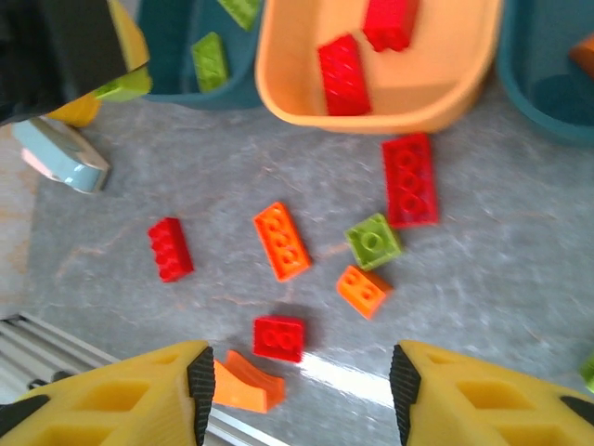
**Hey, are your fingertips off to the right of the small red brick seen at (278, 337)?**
Yes.

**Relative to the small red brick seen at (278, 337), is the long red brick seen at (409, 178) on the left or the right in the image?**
Right.

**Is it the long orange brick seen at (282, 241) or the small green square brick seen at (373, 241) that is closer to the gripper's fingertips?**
The small green square brick.

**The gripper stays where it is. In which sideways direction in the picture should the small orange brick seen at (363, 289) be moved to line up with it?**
Left.

